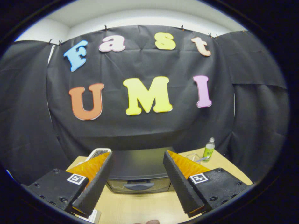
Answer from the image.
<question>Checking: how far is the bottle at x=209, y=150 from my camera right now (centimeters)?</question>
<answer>about 50.5 cm</answer>
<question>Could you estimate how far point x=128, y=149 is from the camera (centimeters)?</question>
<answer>about 73.4 cm</answer>
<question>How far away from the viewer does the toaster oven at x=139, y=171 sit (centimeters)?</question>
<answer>about 33.3 cm</answer>
